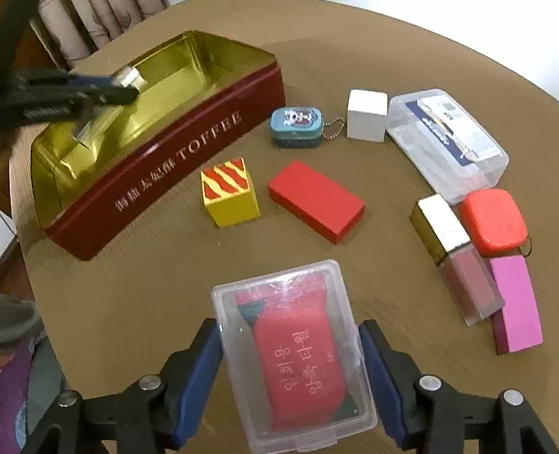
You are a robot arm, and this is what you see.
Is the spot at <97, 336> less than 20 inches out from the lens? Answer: Yes.
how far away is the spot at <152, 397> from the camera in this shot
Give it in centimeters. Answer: Roughly 7.1 centimeters.
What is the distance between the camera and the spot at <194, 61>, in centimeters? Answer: Estimated at 32.2 centimeters.
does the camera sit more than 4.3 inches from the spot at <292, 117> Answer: Yes.
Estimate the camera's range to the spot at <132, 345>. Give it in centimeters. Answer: It's 18.6 centimeters away.
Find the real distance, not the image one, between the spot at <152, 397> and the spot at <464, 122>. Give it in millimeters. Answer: That's roughly 250 millimeters.
